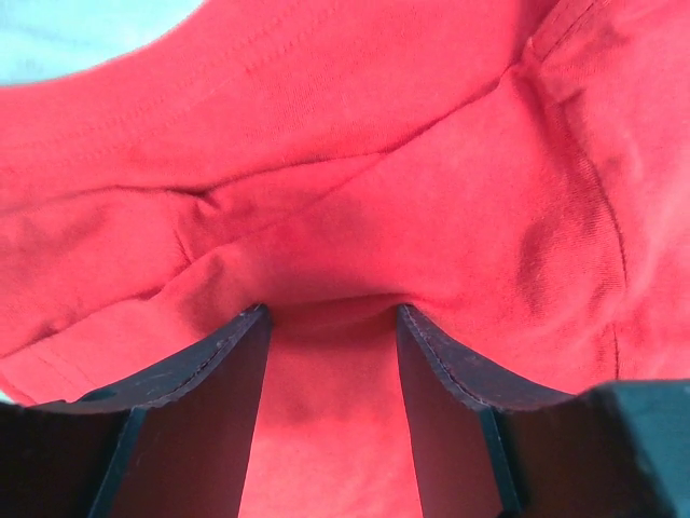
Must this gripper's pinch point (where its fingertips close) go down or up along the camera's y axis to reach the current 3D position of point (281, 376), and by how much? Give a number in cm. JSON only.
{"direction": "down", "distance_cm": 2.4}

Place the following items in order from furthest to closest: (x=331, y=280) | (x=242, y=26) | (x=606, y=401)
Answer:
(x=331, y=280), (x=242, y=26), (x=606, y=401)

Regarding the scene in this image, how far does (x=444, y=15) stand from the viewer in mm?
117

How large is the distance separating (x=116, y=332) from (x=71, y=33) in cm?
9.5

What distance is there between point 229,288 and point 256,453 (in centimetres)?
7.1

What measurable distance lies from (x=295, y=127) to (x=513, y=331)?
0.10 metres

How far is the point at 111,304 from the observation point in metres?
0.15

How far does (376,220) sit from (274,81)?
0.05 metres

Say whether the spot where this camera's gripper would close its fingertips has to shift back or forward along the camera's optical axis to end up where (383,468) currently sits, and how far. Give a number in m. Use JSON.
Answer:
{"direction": "forward", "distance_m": 0.025}

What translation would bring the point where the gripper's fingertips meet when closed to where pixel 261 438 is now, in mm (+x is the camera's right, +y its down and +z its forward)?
(-28, 51, 13)

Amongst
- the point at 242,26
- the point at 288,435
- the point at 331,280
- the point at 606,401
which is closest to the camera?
the point at 606,401

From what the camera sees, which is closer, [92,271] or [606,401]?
[606,401]

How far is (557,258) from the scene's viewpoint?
137mm

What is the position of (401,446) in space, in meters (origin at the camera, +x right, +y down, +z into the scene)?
(0.022, 0.073, 0.170)

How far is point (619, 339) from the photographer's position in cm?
15.2

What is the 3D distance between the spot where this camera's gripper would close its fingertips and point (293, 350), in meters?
0.02

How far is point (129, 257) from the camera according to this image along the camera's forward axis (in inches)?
5.50

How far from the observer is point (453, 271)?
0.14 m

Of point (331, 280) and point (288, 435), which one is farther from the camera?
point (288, 435)

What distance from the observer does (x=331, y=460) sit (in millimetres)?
169

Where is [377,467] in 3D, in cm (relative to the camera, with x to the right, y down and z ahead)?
(1.2, 8.4, 17.3)

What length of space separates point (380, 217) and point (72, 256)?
10.3cm

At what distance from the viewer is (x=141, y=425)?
5.7 centimetres

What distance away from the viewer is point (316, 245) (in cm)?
13.5

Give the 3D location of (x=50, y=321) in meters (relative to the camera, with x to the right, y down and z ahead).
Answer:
(-0.105, 0.020, 0.147)

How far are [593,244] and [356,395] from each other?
0.319 feet
